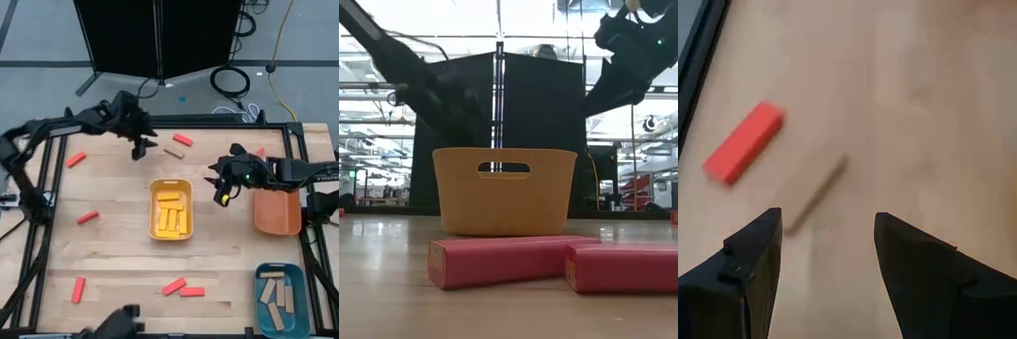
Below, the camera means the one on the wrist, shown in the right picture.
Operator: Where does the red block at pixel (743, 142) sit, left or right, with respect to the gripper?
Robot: left
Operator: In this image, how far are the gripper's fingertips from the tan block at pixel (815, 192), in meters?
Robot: 0.122
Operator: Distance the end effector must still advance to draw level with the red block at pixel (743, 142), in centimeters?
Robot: 13.3
